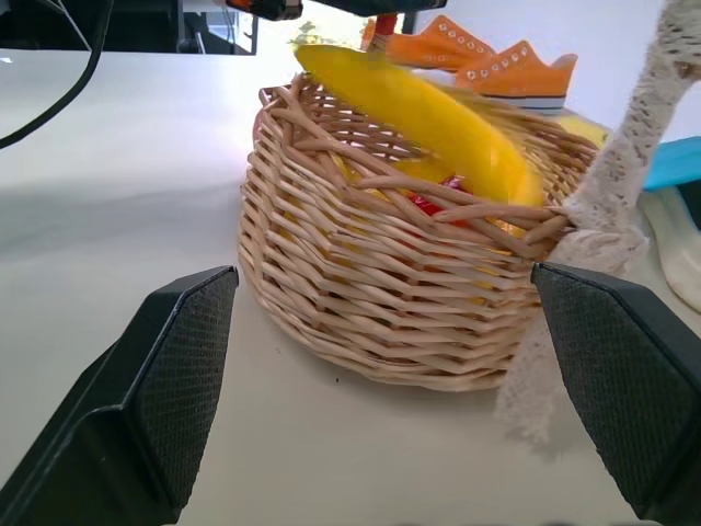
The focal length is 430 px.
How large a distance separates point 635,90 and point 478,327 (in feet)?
0.33

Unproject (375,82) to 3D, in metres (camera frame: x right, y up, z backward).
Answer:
(0.015, 0.092, -0.218)

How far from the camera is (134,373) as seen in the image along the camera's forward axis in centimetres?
6.0

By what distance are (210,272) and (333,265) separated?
8.9 cm

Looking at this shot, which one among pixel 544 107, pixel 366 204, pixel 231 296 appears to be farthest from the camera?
pixel 544 107

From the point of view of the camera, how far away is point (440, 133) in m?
0.22

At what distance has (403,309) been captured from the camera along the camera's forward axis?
0.567 feet

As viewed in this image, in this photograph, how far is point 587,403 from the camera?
7.9 centimetres

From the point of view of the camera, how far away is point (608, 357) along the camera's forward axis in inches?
2.89

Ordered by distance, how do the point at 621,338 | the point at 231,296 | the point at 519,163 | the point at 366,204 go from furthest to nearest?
the point at 519,163 → the point at 366,204 → the point at 231,296 → the point at 621,338

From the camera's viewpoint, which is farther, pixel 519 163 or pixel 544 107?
pixel 544 107

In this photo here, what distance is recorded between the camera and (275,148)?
19.6cm

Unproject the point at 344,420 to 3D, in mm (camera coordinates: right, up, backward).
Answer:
(0, -70, -191)

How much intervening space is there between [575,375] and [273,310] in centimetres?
15.4

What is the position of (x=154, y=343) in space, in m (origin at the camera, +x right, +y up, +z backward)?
(-0.028, -0.012, -0.064)

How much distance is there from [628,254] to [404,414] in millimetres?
113

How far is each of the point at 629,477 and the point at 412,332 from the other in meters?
0.12

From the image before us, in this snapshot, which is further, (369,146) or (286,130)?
(369,146)

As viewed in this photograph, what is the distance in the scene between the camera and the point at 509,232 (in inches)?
6.15

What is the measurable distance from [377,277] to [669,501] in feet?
0.40

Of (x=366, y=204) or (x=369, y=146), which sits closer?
(x=366, y=204)

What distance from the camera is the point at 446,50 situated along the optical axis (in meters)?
0.65

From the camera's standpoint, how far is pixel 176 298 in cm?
7.4
